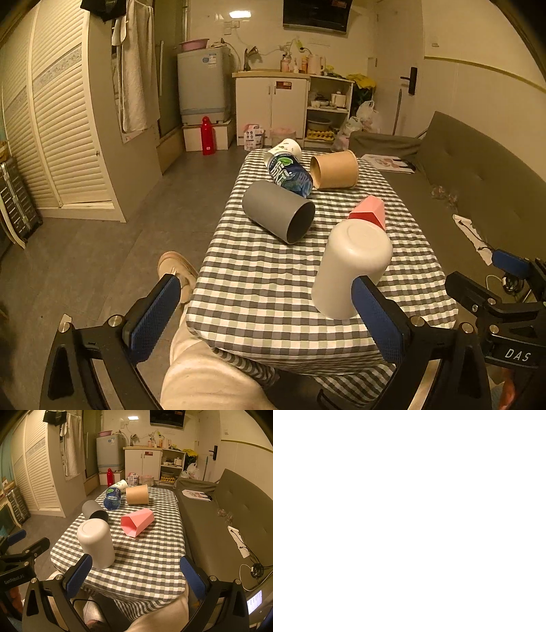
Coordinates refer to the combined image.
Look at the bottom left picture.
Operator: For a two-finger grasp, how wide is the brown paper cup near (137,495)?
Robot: roughly 8.8 cm
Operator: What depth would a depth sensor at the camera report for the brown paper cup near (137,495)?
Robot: roughly 40.2 cm
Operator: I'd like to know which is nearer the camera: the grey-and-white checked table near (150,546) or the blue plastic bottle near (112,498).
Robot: the grey-and-white checked table
